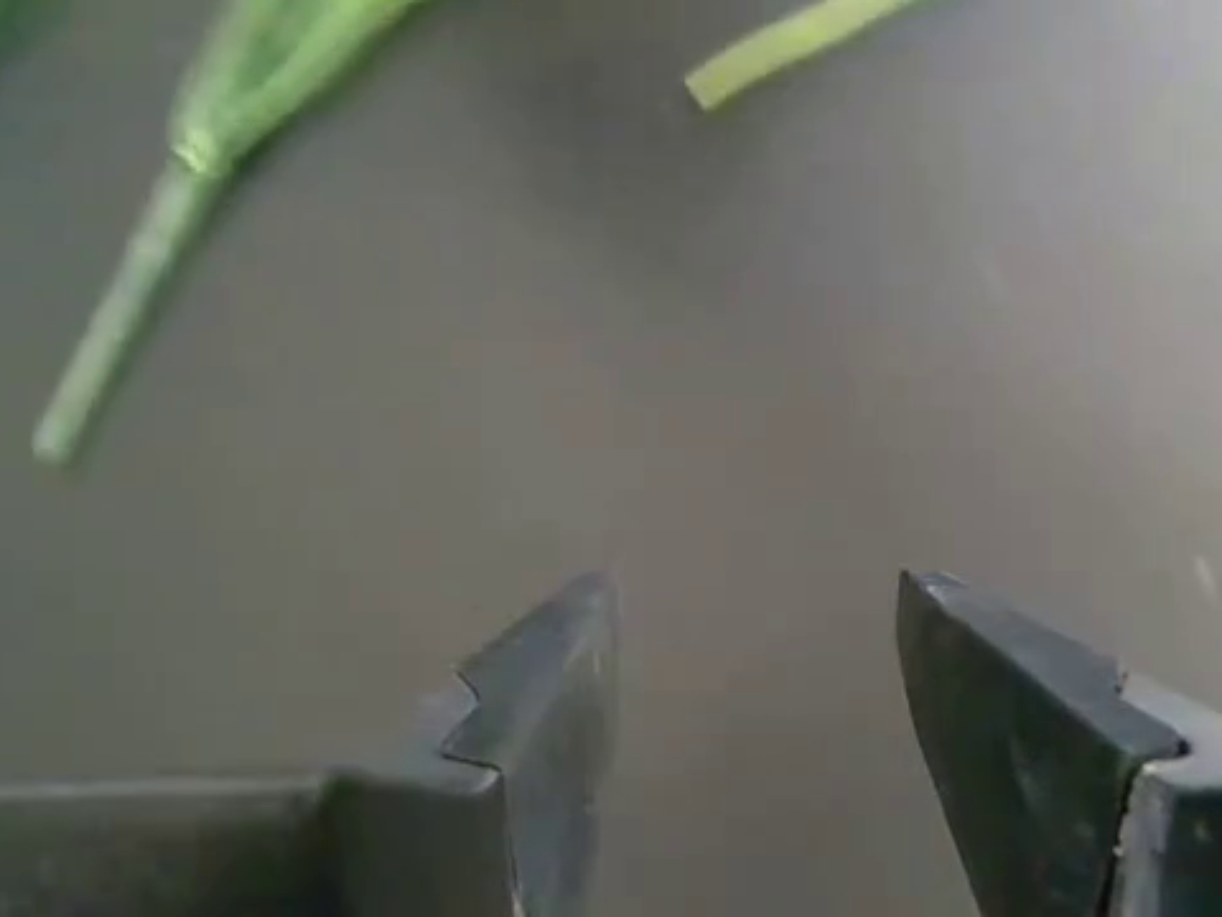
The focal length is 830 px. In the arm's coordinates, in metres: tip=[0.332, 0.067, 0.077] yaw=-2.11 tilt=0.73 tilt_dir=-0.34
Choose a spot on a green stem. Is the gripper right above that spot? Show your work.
Green stem: at (189, 189)
Where the gripper would land: (815, 667)
Offset right in the picture ≈ -0.191 m
Offset up in the picture ≈ 0.151 m
Picture right, in the arm's axes = (cos(yaw), sin(yaw)) = (cos(-2.11), sin(-2.11)) = (-0.513, -0.858)
Picture up, in the arm's axes = (-sin(yaw), cos(yaw)) = (0.858, -0.513)
Move = offset right * picture right + offset up * picture up = -0.191 * (-0.513, -0.858) + 0.151 * (0.858, -0.513) = (0.228, 0.086) m
New position = tip + move = (0.332, 0.067) + (0.228, 0.086) = (0.560, 0.153) m
Distance to move = sqrt(0.228^2 + 0.086^2) = 0.244 m
Lined up (within 0.02 m)? 0.244 >= 0.02, so no
